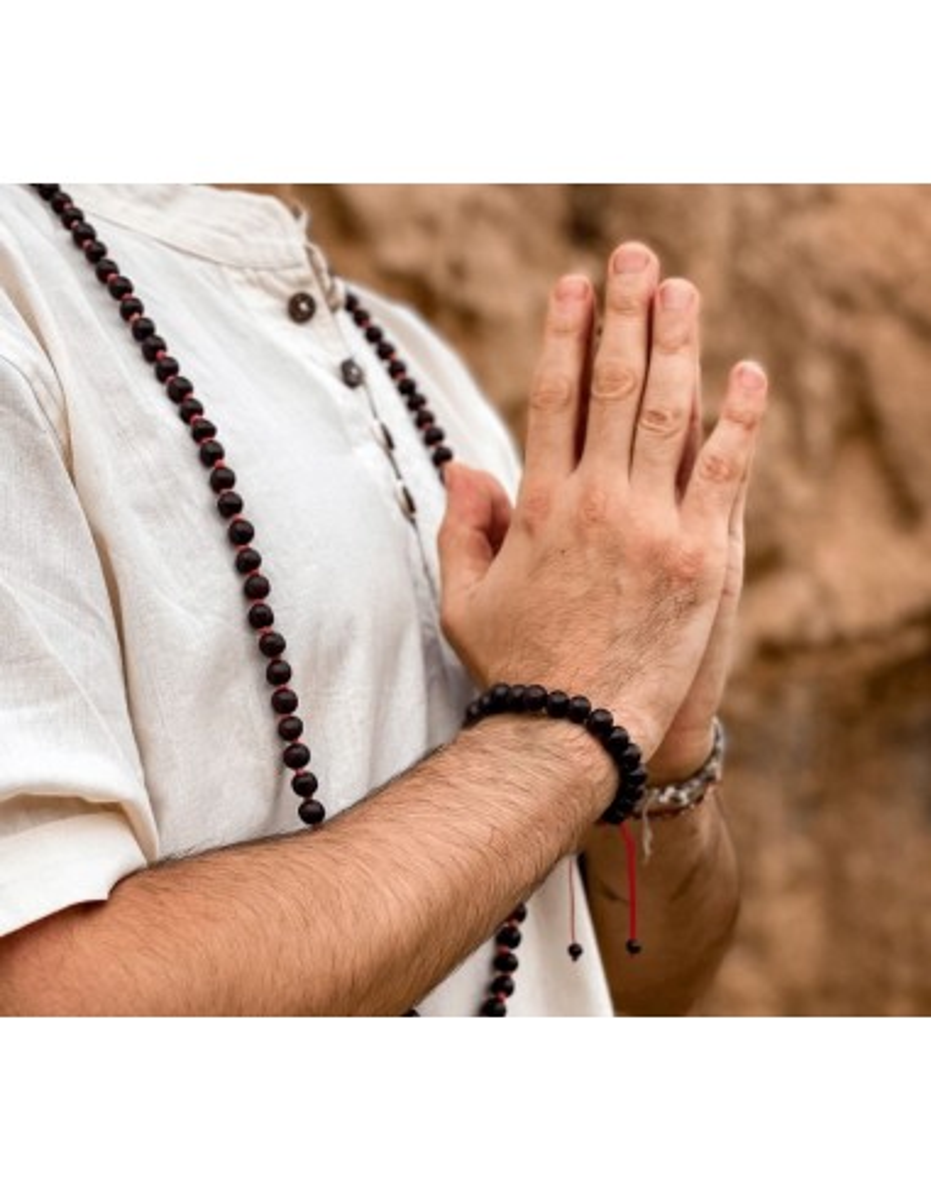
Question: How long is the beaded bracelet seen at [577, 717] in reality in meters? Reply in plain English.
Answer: I'd say 0.070 metres.

